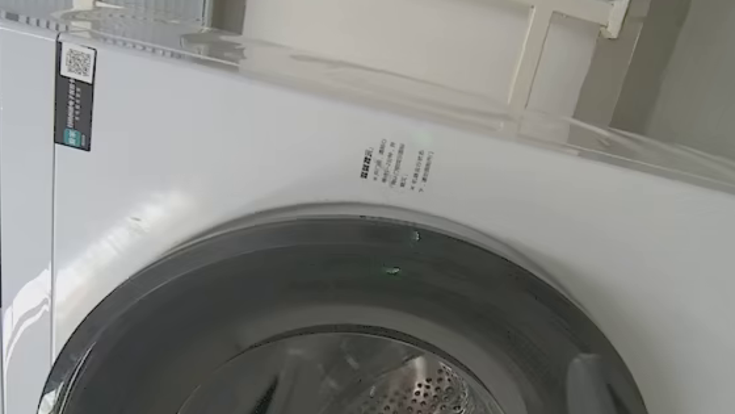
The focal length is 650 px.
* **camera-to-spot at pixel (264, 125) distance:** 43 centimetres
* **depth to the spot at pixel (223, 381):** 49 centimetres
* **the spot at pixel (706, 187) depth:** 43 centimetres
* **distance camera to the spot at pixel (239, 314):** 43 centimetres
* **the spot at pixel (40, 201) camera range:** 45 centimetres
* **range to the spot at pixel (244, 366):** 49 centimetres
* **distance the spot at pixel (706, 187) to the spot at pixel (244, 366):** 36 centimetres
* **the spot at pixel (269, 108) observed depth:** 43 centimetres
